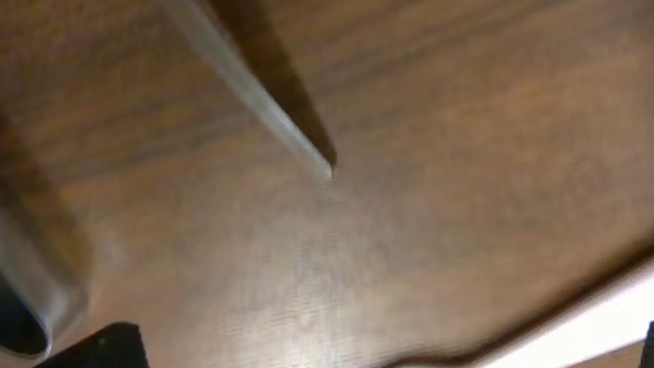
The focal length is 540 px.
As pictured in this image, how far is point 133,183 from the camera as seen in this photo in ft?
0.517

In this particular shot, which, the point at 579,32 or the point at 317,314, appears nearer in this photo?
the point at 579,32

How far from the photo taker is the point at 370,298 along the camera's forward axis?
0.515 feet

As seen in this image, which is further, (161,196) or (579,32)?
(161,196)

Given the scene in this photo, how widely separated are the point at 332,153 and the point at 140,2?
0.195 ft

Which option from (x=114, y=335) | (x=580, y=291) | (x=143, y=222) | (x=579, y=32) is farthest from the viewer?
(x=143, y=222)

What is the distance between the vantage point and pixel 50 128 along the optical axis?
0.156 meters

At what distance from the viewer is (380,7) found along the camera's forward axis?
12.1 centimetres

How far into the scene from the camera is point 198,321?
0.175 meters

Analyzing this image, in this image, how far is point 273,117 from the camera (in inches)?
5.49

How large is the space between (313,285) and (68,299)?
0.256ft

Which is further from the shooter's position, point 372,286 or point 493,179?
point 372,286

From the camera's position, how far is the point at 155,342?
0.183 m

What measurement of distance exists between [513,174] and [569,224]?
0.021 meters

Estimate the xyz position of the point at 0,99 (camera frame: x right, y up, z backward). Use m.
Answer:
(-0.087, 0.023, -0.155)

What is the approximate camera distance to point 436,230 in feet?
0.468

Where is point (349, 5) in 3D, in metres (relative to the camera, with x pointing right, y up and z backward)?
(0.005, 0.042, -0.123)

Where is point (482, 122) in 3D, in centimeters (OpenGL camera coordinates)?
(3.8, 1.5, -12.7)

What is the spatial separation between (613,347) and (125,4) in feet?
0.512

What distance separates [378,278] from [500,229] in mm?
38

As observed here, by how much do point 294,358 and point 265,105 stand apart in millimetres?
83

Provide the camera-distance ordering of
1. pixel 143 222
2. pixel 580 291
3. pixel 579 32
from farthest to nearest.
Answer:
pixel 143 222 > pixel 580 291 > pixel 579 32

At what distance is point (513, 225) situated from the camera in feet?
0.450
